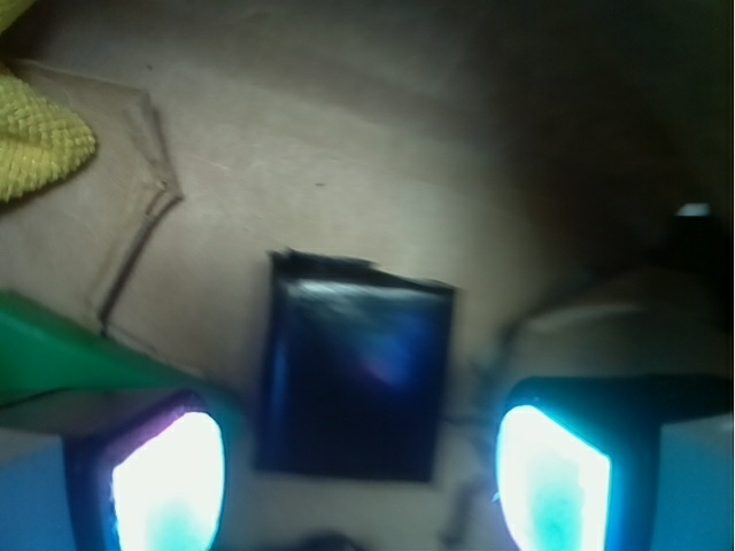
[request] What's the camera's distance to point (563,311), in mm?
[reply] 109 mm
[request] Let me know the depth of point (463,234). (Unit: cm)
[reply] 10.2 cm
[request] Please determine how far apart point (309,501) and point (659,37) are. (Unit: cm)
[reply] 17.6 cm
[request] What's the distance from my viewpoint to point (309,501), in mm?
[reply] 97 mm
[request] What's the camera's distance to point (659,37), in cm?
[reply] 10.8 cm
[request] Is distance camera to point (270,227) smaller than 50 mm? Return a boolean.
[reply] False
